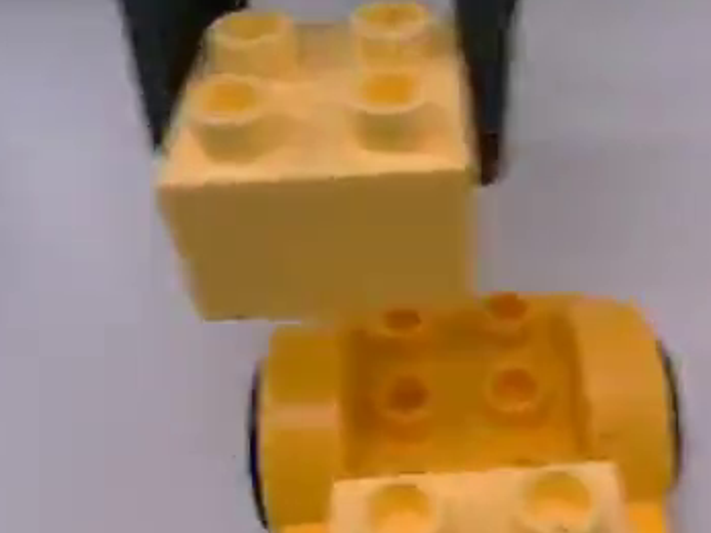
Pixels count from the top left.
**Question:** In terms of depth, which comes first from the camera: pixel column 634, row 50 or pixel column 388, row 472? Return JSON.
**Answer:** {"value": "pixel column 388, row 472"}

**Question:** What's the 3D distance pixel column 634, row 50 to pixel column 54, row 68, in mm? Return JSON.
**Answer:** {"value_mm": 175}

**Question:** Compare pixel column 107, row 193 with pixel column 156, row 378: which one is closer to the camera? Return JSON.
**Answer:** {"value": "pixel column 156, row 378"}

**Question:** pixel column 373, row 236 vs pixel column 54, row 68, which is further away
Return JSON.
**Answer:** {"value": "pixel column 54, row 68"}

**Question:** distance from camera to pixel column 152, row 58, in mm? Return JSON.
**Answer:** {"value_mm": 100}

**Question:** distance from pixel column 107, row 193 to pixel column 152, row 58, in mm? Return JSON.
**Answer:** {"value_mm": 116}

